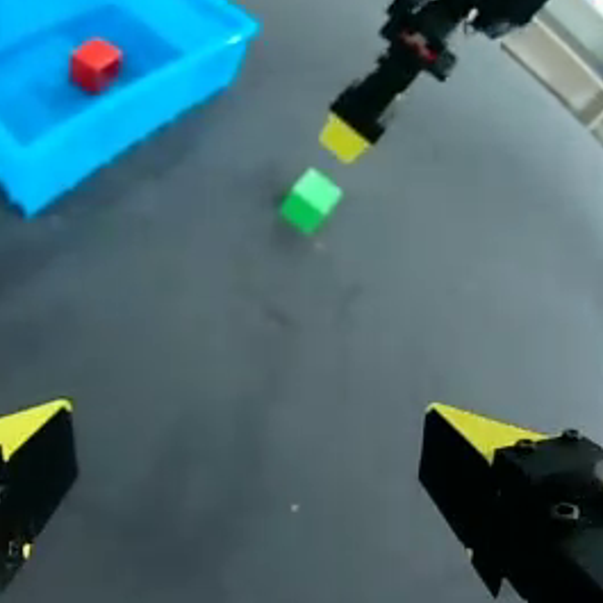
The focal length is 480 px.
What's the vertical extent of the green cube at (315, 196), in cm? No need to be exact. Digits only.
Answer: 3
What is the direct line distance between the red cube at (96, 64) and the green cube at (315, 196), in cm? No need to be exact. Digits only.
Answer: 19
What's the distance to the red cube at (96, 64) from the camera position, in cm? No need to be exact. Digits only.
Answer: 34
